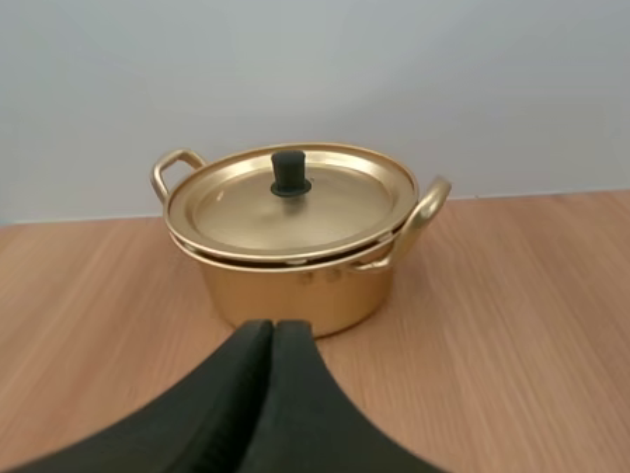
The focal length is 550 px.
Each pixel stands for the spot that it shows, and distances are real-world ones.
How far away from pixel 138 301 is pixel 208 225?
0.100 metres

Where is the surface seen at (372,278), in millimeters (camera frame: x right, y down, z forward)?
(35, 25, 336)

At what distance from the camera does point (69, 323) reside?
38.8 centimetres

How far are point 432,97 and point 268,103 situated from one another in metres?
0.138

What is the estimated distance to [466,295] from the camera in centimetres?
37.5

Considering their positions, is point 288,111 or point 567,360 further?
point 288,111

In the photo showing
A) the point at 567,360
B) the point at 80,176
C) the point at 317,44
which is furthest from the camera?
the point at 80,176

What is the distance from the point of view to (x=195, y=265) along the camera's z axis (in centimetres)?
43.9

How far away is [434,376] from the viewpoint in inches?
12.35

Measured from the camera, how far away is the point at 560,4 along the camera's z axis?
40.7 centimetres

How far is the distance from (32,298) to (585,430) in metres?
0.382

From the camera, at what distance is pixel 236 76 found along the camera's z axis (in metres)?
0.445

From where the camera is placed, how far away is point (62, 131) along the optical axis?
1.563 feet

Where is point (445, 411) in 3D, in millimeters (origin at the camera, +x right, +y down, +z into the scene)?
(69, 93, 292)

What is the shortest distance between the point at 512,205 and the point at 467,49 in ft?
0.469

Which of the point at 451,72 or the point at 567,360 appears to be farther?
the point at 451,72

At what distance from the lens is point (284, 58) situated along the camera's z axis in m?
0.436
